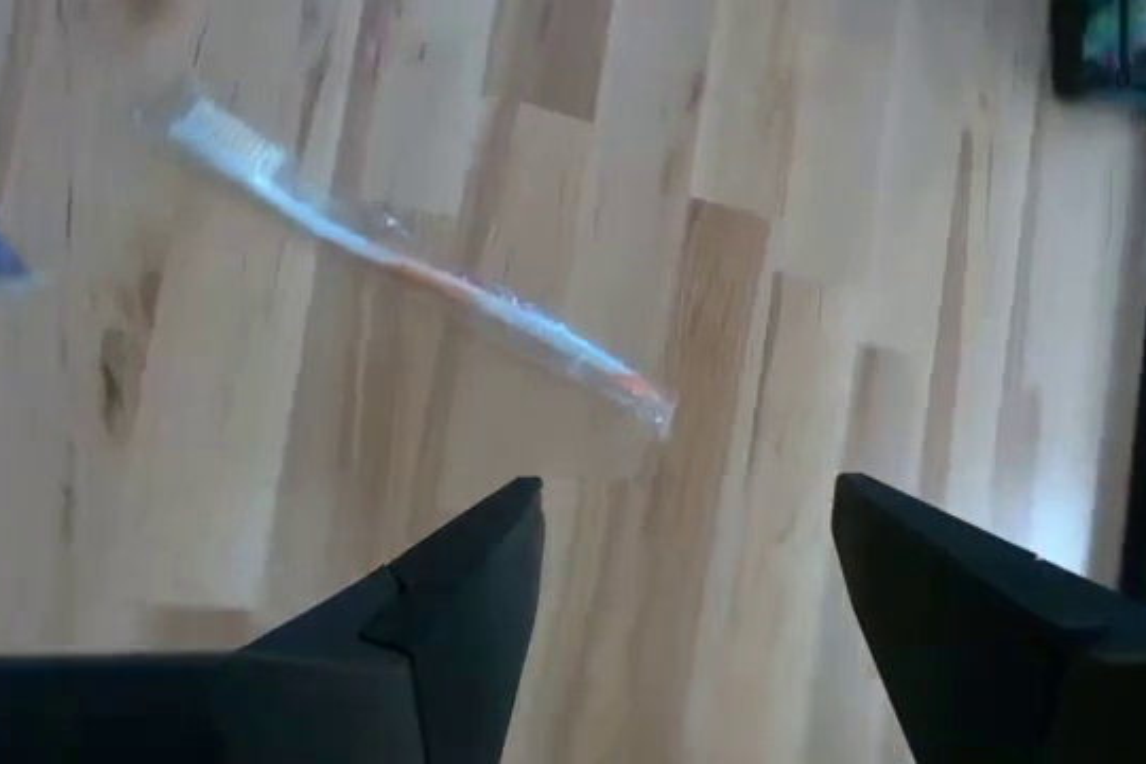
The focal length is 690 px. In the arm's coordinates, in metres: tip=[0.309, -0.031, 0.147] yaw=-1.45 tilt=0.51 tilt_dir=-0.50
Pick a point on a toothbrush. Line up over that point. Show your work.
Toothbrush: at (223, 145)
Going straight down, the gripper lands at: (533, 449)
Gap right in the picture ≈ -0.106 m
Gap up in the picture ≈ 0.101 m
Picture right, in the arm's axes = (cos(yaw), sin(yaw)) = (cos(-1.45), sin(-1.45)) = (0.121, -0.993)
Picture up, in the arm's axes = (-sin(yaw), cos(yaw)) = (0.993, 0.121)
Move = gap right × picture right + gap up × picture up = -0.106 × (0.121, -0.993) + 0.101 × (0.993, 0.121) = (0.087, 0.117) m
Target = tip + move = (0.309, -0.031) + (0.087, 0.117) = (0.396, 0.086) m
Length of the move = √(0.087² + 0.117²) = 0.146 m
Lined up before the move (within 0.02 m)? 0.146 ≥ 0.02, so no
